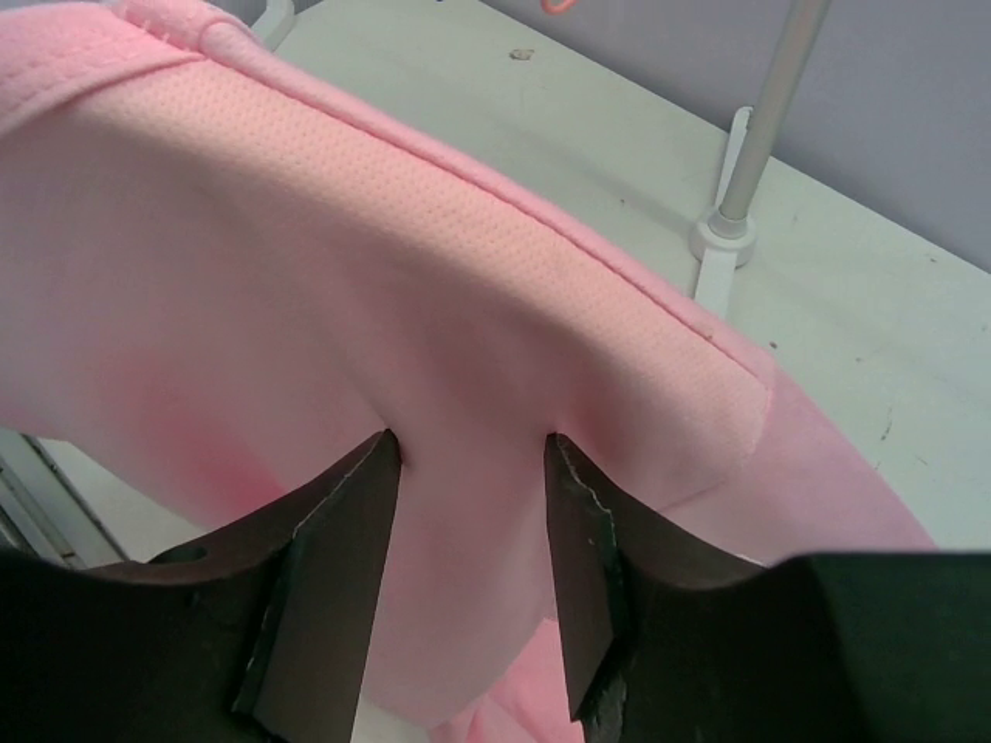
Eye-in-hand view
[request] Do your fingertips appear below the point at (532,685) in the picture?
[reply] no
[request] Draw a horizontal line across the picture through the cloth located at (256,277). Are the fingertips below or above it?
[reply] below
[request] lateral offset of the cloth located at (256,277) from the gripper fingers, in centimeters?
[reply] left 5.2 cm
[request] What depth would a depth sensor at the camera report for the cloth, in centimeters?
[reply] 14.5 cm
